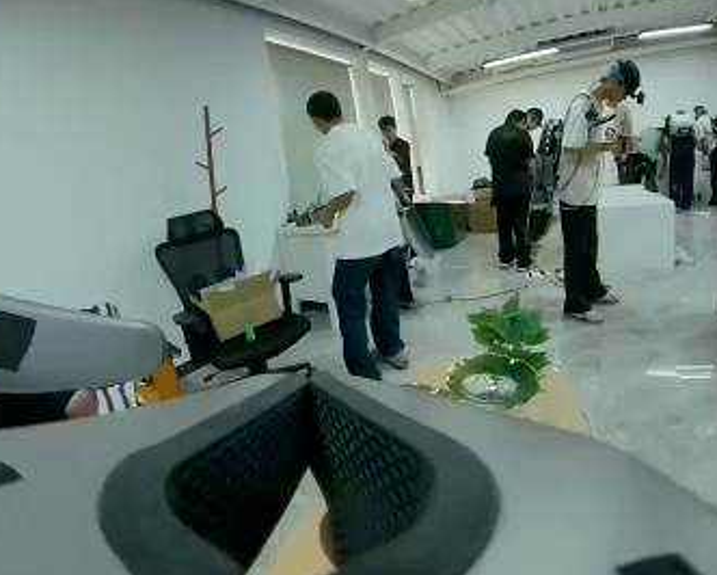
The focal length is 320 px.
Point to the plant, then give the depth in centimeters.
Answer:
(504, 344), 80.3 centimeters

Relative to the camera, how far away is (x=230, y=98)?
2008 mm

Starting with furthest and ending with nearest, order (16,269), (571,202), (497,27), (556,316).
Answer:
(497,27)
(556,316)
(571,202)
(16,269)

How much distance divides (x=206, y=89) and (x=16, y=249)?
1.608 meters

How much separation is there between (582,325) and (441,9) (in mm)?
3293

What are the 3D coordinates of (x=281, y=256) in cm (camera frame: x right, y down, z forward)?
(-61.1, -24.1, 255.0)

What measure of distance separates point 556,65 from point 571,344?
4382 mm

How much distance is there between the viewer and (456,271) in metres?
3.402

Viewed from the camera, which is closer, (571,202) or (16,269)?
(16,269)

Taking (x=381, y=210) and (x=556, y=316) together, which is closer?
(x=381, y=210)

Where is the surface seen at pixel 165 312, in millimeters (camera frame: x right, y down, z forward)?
(-1190, 197, 1841)

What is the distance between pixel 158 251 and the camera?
5.291 feet

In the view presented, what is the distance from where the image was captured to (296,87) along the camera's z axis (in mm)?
2699

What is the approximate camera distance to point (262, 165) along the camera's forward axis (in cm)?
231.5

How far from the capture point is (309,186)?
2.901 m

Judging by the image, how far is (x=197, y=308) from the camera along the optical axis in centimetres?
158.1

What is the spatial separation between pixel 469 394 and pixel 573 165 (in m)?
1.814

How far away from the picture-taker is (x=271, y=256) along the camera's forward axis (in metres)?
2.468
